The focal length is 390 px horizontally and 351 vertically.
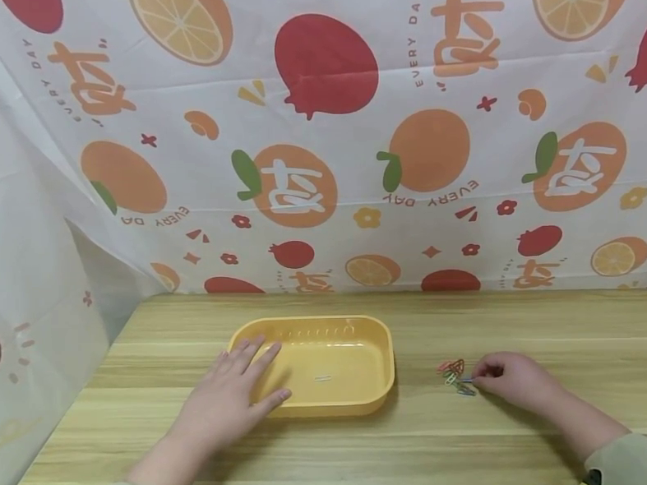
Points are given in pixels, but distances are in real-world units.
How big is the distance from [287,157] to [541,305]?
54.1 cm

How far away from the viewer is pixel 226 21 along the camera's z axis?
429mm

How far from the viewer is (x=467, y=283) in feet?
2.344

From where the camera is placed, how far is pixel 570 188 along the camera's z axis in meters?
0.549

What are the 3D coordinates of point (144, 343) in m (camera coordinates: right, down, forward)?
(-0.302, 0.191, 0.694)

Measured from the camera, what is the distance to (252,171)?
554 mm

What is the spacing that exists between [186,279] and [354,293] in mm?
317

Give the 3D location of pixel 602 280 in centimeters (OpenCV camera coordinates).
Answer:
(53.5, 8.1, 68.9)

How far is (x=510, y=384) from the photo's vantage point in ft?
1.601

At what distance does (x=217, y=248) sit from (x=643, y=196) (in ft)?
2.279

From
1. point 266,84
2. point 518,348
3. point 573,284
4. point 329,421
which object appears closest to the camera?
point 266,84

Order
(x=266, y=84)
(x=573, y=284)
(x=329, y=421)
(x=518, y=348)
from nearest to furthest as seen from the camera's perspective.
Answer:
(x=266, y=84) < (x=329, y=421) < (x=518, y=348) < (x=573, y=284)

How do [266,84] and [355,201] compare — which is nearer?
[266,84]

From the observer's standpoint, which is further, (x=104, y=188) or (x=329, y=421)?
(x=104, y=188)

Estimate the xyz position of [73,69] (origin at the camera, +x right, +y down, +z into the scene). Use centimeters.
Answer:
(-28.5, -22.0, 48.5)

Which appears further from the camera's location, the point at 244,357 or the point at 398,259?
the point at 398,259

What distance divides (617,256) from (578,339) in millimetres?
187

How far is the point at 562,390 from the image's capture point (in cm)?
45.8

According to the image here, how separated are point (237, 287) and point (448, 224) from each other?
1.367 ft

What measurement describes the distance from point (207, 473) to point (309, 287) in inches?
14.11

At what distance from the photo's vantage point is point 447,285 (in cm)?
72.4

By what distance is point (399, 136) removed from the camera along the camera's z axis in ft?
1.636

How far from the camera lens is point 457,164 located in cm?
52.5
